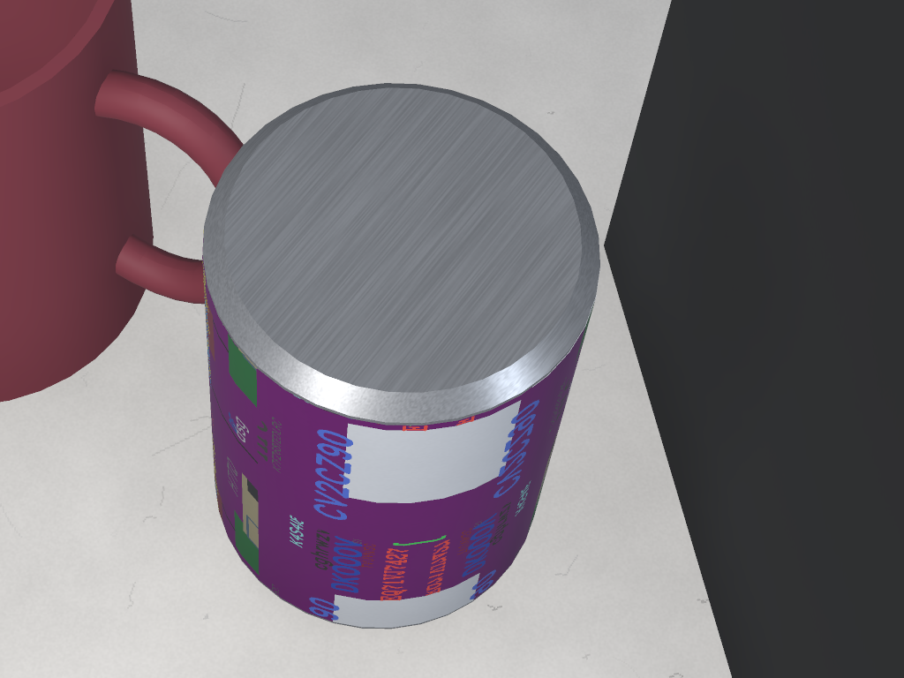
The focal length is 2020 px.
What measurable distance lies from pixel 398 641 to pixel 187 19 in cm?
17.9

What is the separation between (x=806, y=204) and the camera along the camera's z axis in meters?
0.361

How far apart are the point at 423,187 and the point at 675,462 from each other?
123 mm

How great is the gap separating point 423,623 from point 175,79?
0.160 metres

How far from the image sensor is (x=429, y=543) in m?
0.407

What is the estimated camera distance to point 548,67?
530 mm

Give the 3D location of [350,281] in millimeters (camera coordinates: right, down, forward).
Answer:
(-18, -10, 366)

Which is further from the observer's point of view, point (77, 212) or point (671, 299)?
point (671, 299)

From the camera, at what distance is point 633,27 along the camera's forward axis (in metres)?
0.539

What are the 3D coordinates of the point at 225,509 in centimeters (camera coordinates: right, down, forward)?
(-5.0, 3.7, 44.3)

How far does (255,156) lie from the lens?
0.378 meters

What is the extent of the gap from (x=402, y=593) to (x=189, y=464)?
6.7 centimetres

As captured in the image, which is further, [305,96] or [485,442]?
[305,96]

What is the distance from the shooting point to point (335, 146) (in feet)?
1.247

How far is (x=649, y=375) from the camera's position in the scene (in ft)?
1.579

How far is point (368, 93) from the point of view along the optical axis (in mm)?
387

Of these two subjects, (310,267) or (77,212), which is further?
(77,212)
